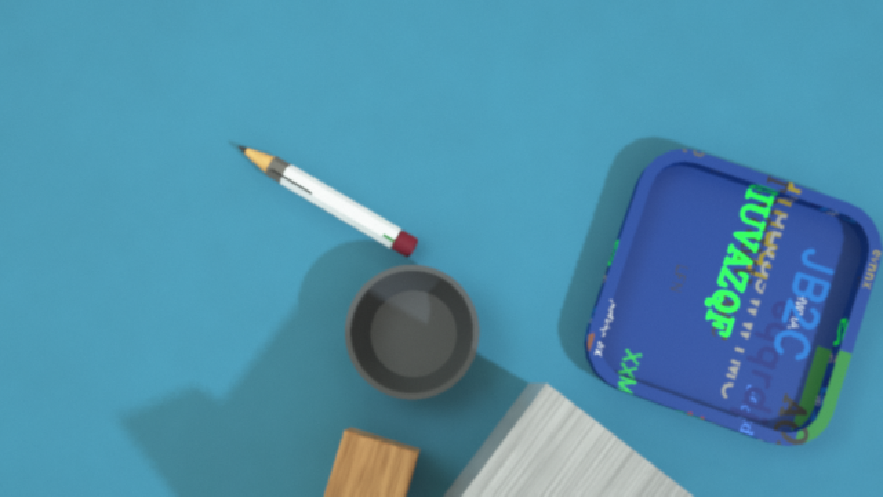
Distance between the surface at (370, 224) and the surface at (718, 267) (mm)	157 mm
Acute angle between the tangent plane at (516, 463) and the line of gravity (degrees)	90 deg
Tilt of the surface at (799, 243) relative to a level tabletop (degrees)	0 deg
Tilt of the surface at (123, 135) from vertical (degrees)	90 deg
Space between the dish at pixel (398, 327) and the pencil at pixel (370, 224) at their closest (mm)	9 mm
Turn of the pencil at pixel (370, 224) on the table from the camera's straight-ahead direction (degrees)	56 deg
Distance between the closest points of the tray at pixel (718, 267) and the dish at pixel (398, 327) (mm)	48 mm
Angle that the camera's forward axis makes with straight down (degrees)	7 deg
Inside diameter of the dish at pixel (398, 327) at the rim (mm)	53 mm
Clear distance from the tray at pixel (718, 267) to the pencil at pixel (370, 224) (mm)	84 mm
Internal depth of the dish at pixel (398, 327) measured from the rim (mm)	20 mm
